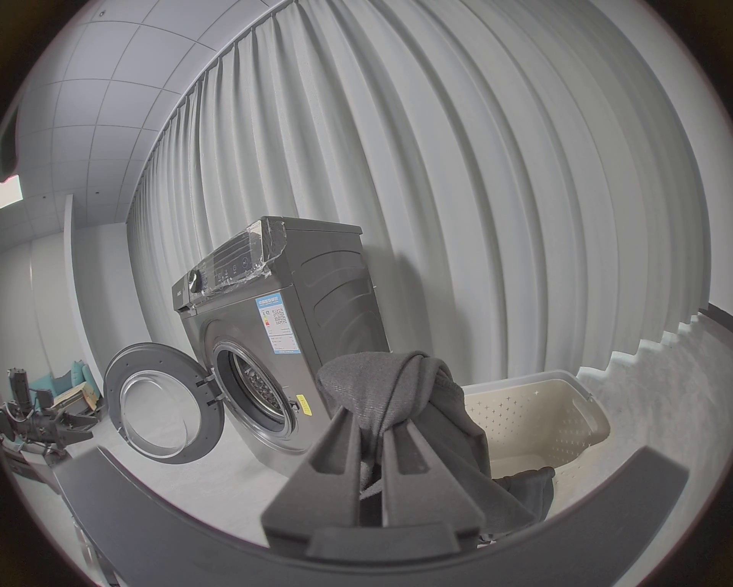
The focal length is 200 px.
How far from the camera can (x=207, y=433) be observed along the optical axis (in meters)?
0.492

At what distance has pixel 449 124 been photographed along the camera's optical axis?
56.0cm

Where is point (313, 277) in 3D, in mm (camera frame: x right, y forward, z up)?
(-109, 393, 32)

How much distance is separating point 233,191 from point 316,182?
2.088ft

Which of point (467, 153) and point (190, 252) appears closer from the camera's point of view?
point (467, 153)

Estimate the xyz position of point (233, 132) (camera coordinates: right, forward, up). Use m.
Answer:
(-0.829, 0.864, 0.994)

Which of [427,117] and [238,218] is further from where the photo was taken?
[238,218]

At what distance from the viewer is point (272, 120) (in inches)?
32.58

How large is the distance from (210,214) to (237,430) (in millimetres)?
1288

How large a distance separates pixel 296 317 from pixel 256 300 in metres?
0.087

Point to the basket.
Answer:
[549,417]

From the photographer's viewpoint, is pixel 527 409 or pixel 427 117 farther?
pixel 427 117

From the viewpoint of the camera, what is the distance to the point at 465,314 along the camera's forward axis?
790mm

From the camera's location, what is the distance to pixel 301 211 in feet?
2.908

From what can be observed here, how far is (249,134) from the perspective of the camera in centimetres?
89.0

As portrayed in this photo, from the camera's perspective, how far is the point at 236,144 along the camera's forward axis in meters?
0.879

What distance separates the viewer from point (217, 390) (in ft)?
1.817

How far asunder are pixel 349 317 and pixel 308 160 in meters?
0.779
